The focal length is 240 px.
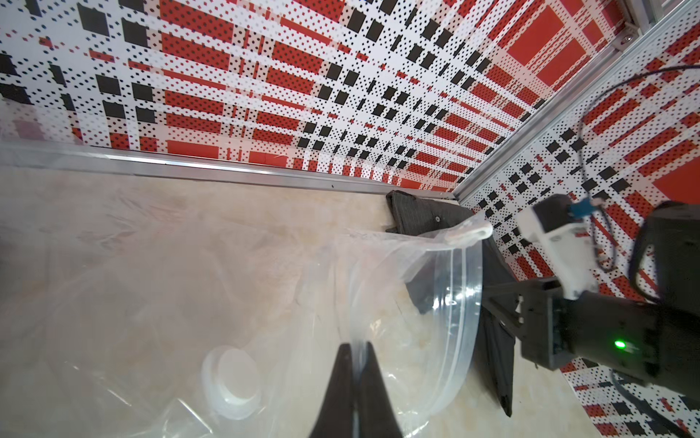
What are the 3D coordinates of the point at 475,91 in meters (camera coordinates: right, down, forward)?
(0.239, -0.226, 0.476)

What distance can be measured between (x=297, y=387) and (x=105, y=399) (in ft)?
0.53

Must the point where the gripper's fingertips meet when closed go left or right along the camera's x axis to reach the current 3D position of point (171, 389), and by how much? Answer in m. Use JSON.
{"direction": "left", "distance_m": 0.163}

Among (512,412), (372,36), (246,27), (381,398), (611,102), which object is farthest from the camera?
(611,102)

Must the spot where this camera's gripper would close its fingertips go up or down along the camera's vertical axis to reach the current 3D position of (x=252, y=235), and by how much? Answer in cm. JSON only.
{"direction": "up", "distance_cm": 2.5}

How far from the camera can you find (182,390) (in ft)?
0.73

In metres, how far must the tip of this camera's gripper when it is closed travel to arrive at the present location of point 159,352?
0.24

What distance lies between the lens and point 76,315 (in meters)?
0.22

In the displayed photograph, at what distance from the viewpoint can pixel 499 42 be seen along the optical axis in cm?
40.2

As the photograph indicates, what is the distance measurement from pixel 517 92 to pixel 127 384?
71.9 cm

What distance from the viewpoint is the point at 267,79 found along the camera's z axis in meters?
0.34

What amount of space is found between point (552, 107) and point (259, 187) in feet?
2.13

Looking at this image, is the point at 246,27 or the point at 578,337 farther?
the point at 246,27

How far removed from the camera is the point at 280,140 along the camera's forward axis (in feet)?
1.42

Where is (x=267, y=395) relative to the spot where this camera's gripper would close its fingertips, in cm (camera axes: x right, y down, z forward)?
(-8.8, 12.1, 15.5)

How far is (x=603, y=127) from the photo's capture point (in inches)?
19.86

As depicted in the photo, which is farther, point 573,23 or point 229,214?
point 573,23

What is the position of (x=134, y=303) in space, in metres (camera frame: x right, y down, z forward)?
(-0.215, 0.081, 0.241)

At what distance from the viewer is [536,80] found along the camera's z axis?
0.50 metres

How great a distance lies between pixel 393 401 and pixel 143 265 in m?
0.28

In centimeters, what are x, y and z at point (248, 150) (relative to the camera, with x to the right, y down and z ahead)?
(-18.0, -10.7, 42.5)

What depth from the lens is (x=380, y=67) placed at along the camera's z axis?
1.251 ft

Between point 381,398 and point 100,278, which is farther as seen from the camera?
point 100,278

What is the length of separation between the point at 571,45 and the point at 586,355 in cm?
51.0

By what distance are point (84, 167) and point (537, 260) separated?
33.17 inches

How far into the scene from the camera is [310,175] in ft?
1.55

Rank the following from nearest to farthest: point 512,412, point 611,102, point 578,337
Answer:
point 578,337 → point 512,412 → point 611,102
